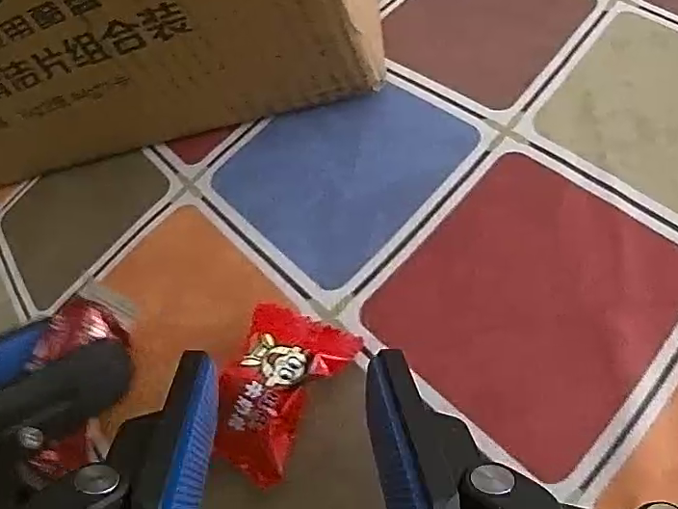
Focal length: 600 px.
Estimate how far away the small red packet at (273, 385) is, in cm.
14.6
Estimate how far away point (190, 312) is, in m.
0.172
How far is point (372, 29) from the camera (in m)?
0.183
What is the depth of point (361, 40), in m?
0.175
